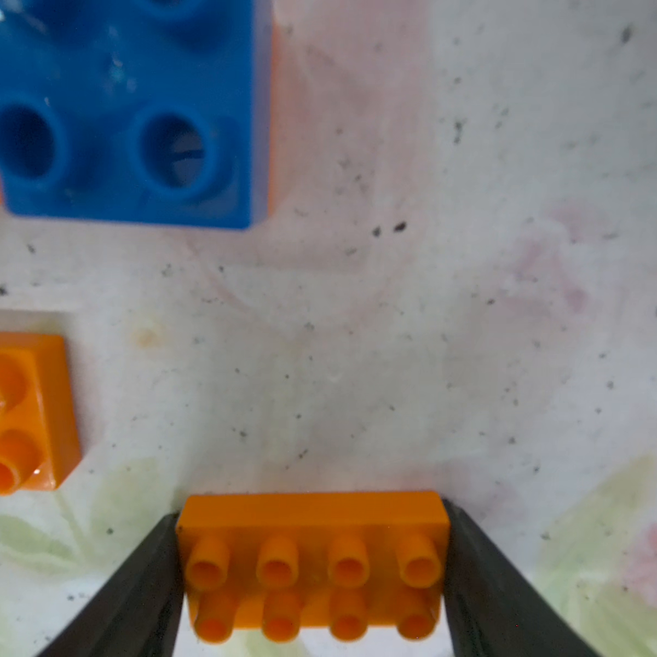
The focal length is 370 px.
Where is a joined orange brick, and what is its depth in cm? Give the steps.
Location: (311, 559)
Edges: (184, 569), (444, 565)
Size in the image = √((444 − 184)² + (569 − 565)²) = 260 px
Real size ≈ 5.7 cm
Depth = focal length × real size / size in the image = 370 × 5.7 / 260 = 8.1 cm
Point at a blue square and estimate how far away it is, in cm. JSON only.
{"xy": [125, 128], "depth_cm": 4.3}
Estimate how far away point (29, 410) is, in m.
0.08
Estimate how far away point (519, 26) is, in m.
0.07
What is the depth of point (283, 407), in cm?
8.7
